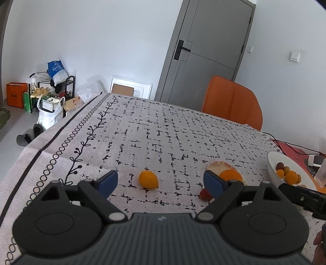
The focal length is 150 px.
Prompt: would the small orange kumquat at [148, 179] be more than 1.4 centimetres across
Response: yes

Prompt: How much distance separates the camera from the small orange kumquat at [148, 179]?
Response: Close to 0.192 metres.

